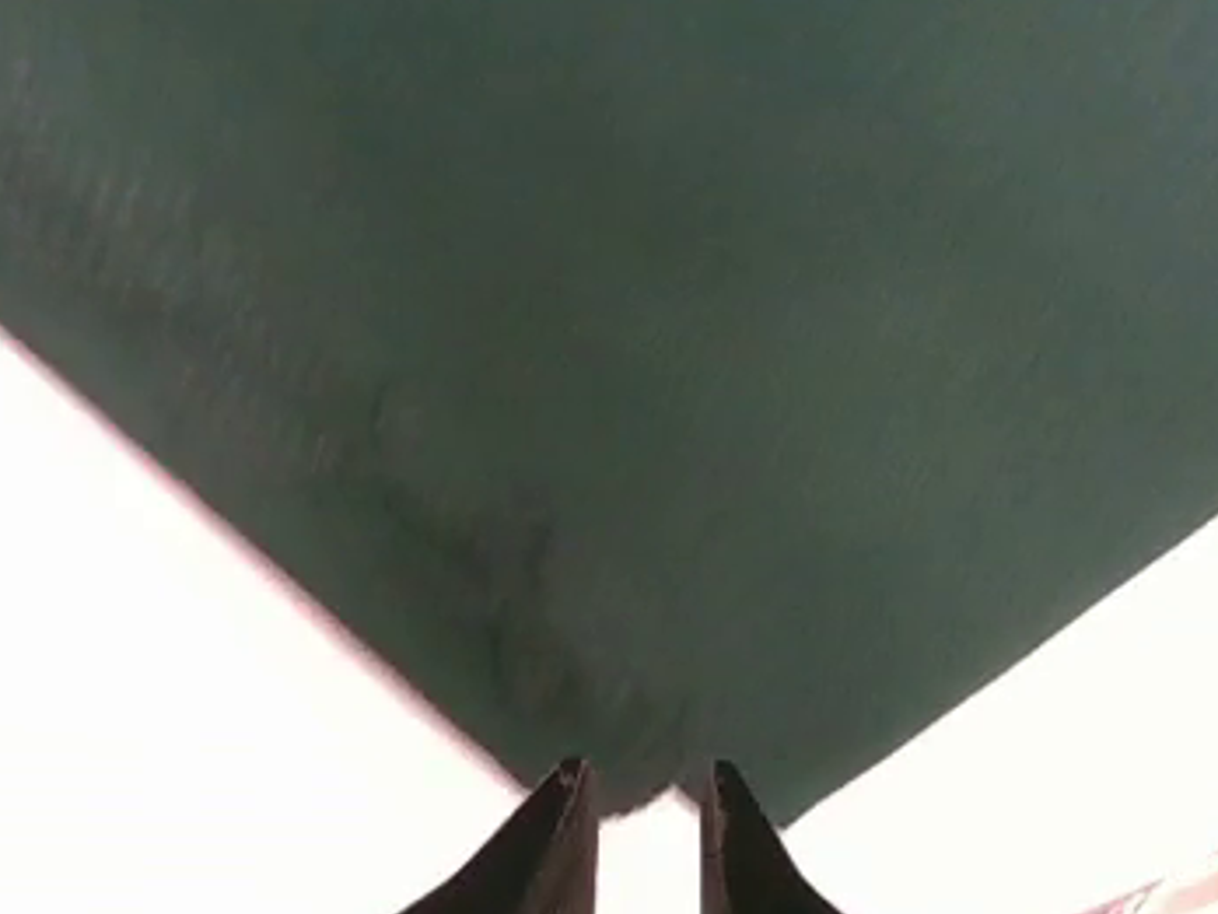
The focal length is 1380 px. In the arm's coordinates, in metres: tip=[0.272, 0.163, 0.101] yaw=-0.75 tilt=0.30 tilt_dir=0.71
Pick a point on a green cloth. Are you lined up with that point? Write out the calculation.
Green cloth: at (715, 243)
Spot straight below the gripper: (648, 474)
Offset right in the picture ≈ 0.010 m
Offset up in the picture ≈ 0.036 m
Picture right, in the arm's axes = (cos(yaw), sin(yaw)) = (cos(-0.75), sin(-0.75)) = (0.732, -0.682)
Picture up, in the arm's axes = (-sin(yaw), cos(yaw)) = (0.682, 0.732)
Move = offset right * picture right + offset up * picture up = 0.010 * (0.732, -0.682) + 0.036 * (0.682, 0.732) = (0.032, 0.020) m
Target = tip + move = (0.272, 0.163) + (0.032, 0.020) = (0.304, 0.183) m
Length of the move = sqrt(0.032^2 + 0.020^2) = 0.038 m
Lined up (within 0.02 m)? 0.038 >= 0.02, so no
